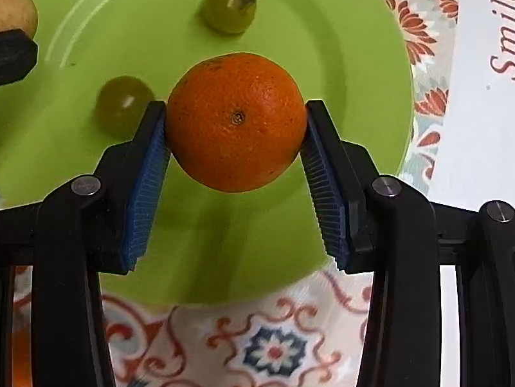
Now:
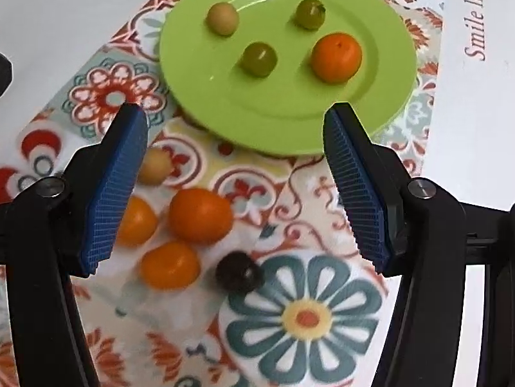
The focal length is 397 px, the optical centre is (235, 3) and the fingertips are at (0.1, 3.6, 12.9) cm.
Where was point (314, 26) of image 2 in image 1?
[234, 29]
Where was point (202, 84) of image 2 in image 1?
[45, 127]
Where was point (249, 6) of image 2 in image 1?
out of view
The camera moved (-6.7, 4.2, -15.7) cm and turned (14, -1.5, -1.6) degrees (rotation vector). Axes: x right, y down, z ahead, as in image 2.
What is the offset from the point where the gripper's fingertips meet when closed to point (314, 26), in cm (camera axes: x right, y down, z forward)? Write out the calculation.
Match in image 1: (234, 29)
Lens distortion: small
With the camera's turn undone = (234, 29) rotated by (-14, 1.5, 1.6) degrees = (242, 130)
Shift in y = 130 - 26 = 104 px
Pixels from centre = 130 - 3 = 127 px
Depth = (focal length * move down - pixels from centre * move ahead) / shift = (397 * 4.2 - 127 * (-15.7)) / 104 = (1667.4 - (-1993.9)) / 104 = 3661.3 / 104 = 35.2 cm
Right of the camera = (x - centre x) * depth / focal length = (314 - 235) * 35.2 / 397 = 7.0 cm
Down from the camera = (y - centre y) * depth / focal length = (26 - 3) * 35.2 / 397 = 2.0 cm
Offset = (right, down, depth) - fingertips = (7.0, 2.0, 35.2) - (0.1, 3.6, 12.9) = (6.9, -1.6, 22.3) cm
If I closed now, would that point be between the fingertips? no
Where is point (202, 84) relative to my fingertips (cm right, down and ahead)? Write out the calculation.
Match in image 1: (45, 127)
Lens distortion: too large to triangulate
Estimated depth ≈ 30.1 cm
Right of the camera = (x - centre x) * depth / focal length = (202 - 235) * 30.1 / 397 = -2.5 cm
Down from the camera = (y - centre y) * depth / focal length = (84 - 3) * 30.1 / 397 = 6.1 cm
Offset = (right, down, depth) - fingertips = (-2.5, 6.1, 30.1) - (0.1, 3.6, 12.9) = (-2.6, 2.5, 17.2) cm
If I closed now, would that point be between the fingertips? no
